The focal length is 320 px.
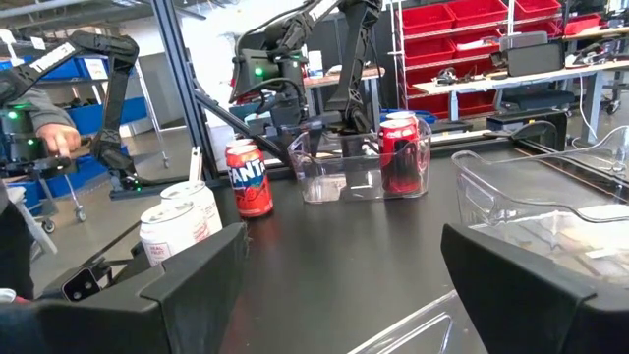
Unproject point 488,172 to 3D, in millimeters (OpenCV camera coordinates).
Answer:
(329, -13, 604)

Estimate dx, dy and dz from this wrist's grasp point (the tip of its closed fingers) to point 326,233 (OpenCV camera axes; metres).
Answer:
(0.005, 0.063, 0.375)

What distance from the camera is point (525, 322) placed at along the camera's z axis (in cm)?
7.1

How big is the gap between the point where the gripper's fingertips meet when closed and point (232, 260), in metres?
0.040

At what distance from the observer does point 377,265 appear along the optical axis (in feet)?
1.282

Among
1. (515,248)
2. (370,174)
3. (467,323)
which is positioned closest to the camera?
(515,248)

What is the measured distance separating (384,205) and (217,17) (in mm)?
3635

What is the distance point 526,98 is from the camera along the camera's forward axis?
2.592 m

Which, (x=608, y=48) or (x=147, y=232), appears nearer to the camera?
(x=147, y=232)

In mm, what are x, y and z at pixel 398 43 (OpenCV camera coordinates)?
(871, -1441, 3374)

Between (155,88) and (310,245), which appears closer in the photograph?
(310,245)

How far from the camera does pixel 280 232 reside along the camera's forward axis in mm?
510

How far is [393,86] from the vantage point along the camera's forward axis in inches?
138.52

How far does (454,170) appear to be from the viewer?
643 millimetres

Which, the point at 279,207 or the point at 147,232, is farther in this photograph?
the point at 279,207

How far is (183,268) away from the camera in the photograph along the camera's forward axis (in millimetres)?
70

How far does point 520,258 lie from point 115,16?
5002 mm

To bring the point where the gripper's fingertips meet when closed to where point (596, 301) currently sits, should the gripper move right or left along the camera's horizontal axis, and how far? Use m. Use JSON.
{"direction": "right", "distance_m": 0.041}

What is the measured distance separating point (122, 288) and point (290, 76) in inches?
22.28

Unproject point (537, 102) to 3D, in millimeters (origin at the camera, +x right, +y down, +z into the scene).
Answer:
(1783, -619, 2554)

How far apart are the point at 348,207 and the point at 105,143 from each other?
2.047ft

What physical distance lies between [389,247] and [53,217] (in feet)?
11.680

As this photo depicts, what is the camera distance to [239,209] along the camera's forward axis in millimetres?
578

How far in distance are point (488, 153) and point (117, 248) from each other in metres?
2.576

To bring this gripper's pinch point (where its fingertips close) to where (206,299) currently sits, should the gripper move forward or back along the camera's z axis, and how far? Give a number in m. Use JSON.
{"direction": "back", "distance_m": 0.034}

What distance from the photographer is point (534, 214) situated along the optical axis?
0.425 meters

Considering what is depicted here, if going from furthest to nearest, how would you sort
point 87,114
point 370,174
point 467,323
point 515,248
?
point 87,114 > point 370,174 > point 467,323 > point 515,248
